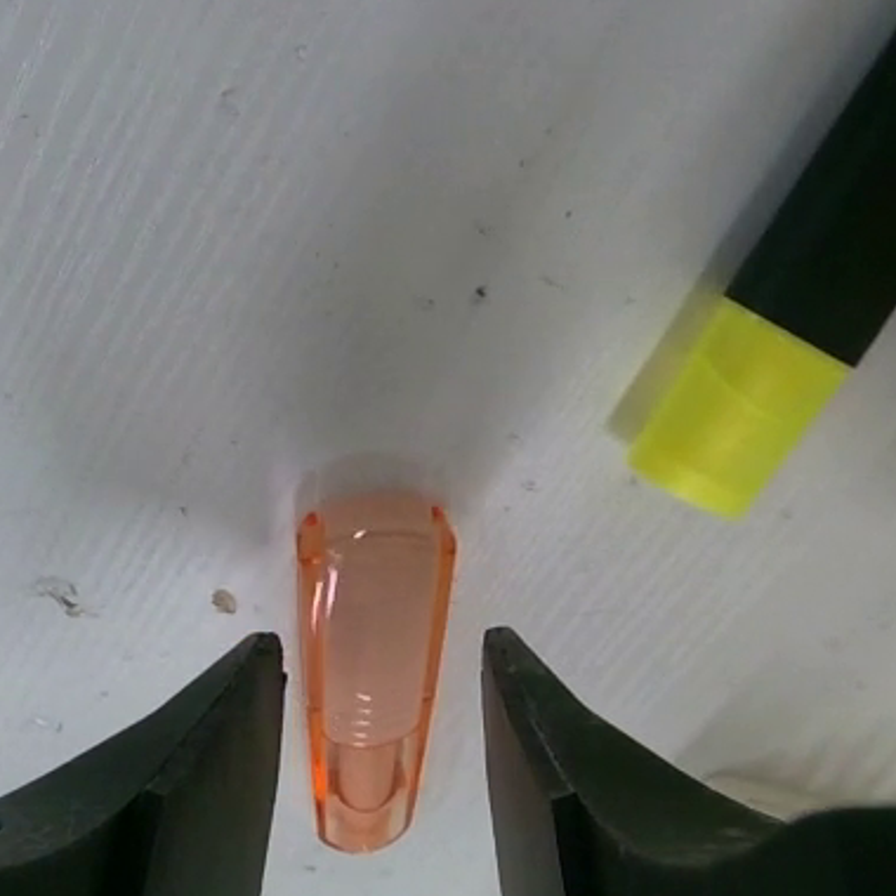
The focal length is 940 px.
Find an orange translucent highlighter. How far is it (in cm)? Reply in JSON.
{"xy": [376, 555], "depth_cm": 15.8}
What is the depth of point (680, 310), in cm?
15.5
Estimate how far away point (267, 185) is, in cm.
13.1
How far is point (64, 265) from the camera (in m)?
0.13
